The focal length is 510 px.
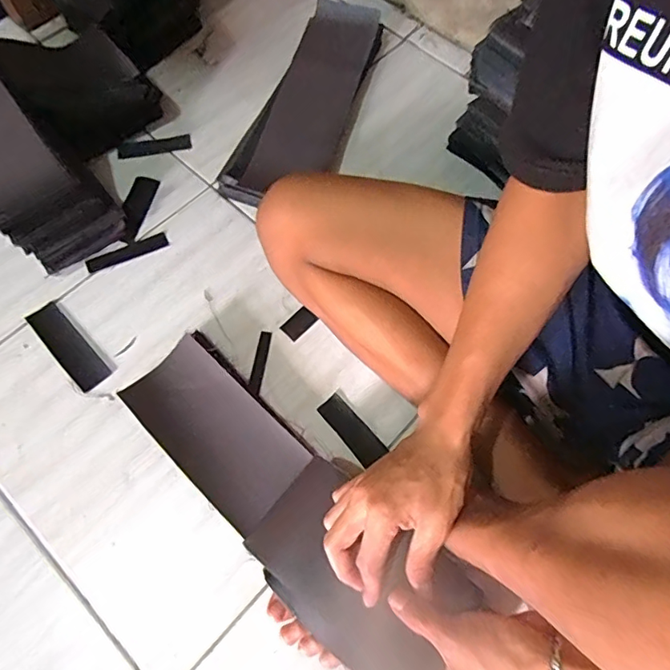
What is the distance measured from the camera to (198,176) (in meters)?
0.674

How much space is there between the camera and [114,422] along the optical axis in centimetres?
54.4

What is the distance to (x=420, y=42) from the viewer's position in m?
0.785

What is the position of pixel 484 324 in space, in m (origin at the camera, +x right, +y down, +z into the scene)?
(0.115, -0.008, 0.389)

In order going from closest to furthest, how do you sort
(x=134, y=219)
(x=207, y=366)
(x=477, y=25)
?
(x=207, y=366) < (x=134, y=219) < (x=477, y=25)

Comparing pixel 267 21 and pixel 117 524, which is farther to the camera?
pixel 267 21

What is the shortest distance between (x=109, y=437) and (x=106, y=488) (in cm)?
5.2

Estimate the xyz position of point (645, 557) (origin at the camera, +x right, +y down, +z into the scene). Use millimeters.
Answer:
(114, 81, 183)

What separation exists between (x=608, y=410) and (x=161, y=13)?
95.1 centimetres

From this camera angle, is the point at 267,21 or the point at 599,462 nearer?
the point at 599,462

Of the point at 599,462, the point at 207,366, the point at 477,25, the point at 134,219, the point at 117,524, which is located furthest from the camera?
the point at 477,25

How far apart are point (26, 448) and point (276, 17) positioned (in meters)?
0.709

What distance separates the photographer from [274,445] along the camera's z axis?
53.6cm

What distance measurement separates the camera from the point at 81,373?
1.851ft

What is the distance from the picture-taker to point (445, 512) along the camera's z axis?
37.2cm

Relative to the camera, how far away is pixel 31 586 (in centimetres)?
48.7

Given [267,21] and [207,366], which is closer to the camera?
[207,366]

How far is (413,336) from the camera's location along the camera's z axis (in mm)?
492

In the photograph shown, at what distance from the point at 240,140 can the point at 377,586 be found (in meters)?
0.562

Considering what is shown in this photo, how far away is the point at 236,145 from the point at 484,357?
1.521 ft

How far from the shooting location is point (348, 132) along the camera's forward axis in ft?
2.357

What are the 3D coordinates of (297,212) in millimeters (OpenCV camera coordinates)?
(-37, -122, 505)

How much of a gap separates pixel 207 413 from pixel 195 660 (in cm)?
22.8
